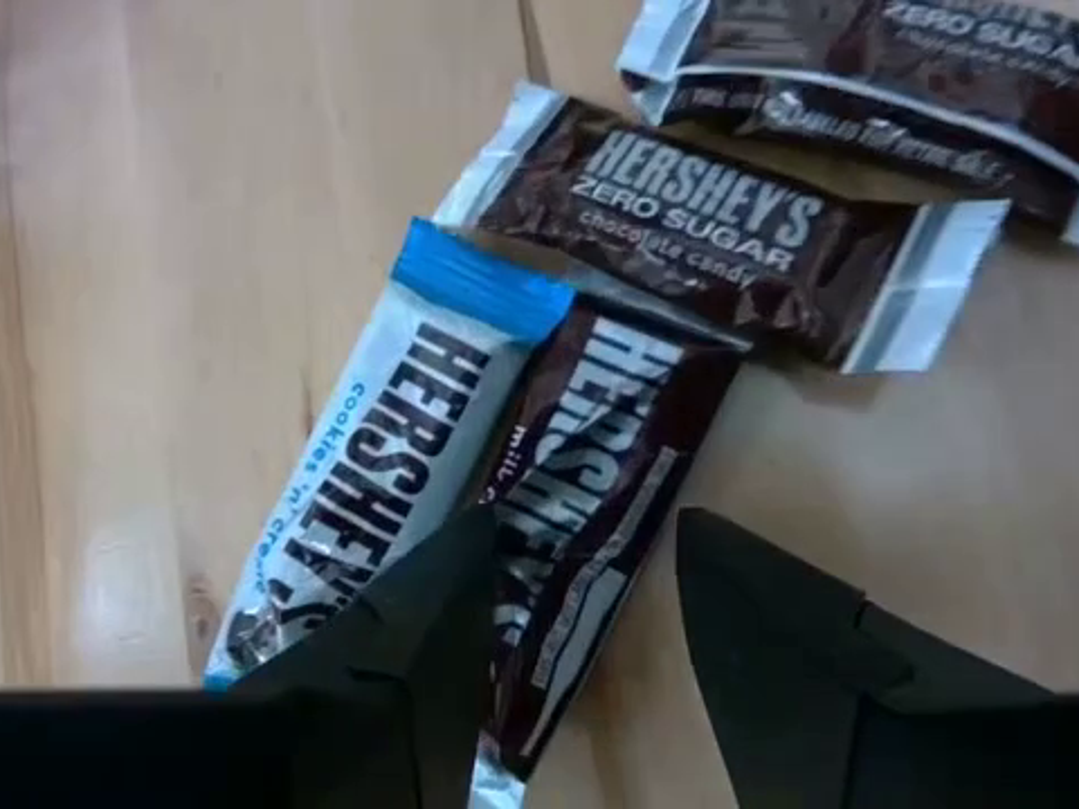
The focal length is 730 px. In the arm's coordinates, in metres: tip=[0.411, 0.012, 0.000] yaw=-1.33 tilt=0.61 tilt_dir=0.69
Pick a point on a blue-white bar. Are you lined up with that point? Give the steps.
Blue-white bar: at (385, 468)
Spot straight below the gripper: (588, 538)
Error right in the picture ~ -0.028 m
Error up in the picture ~ 0.010 m
Picture right, in the arm's axes = (cos(yaw), sin(yaw)) = (cos(-1.33), sin(-1.33)) = (0.238, -0.971)
Picture up, in the arm's axes = (-sin(yaw), cos(yaw)) = (0.971, 0.238)
Move = error right * picture right + error up * picture up = -0.028 * (0.238, -0.971) + 0.010 * (0.971, 0.238) = (0.003, 0.030) m
Goal = tip + move = (0.411, 0.012) + (0.003, 0.030) = (0.414, 0.042) m
Length of the move = sqrt(0.003**2 + 0.030**2) = 0.030 m
Lined up (within 0.02 m)? 0.030 >= 0.02, so no
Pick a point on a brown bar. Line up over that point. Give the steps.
Brown bar: at (740, 221)
Spot straight below the gripper: (588, 538)
Error right in the picture ~ 0.025 m
Error up in the picture ~ 0.044 m
Picture right, in the arm's axes = (cos(yaw), sin(yaw)) = (cos(-1.33), sin(-1.33)) = (0.238, -0.971)
Picture up, in the arm's axes = (-sin(yaw), cos(yaw)) = (0.971, 0.238)
Move = error right * picture right + error up * picture up = 0.025 * (0.238, -0.971) + 0.044 * (0.971, 0.238) = (0.049, -0.014) m
Goal = tip + move = (0.411, 0.012) + (0.049, -0.014) = (0.460, -0.002) m
Length of the move = sqrt(0.049**2 + (-0.014)**2) = 0.051 m
Lined up already (within 0.02 m)? 0.051 >= 0.02, so no
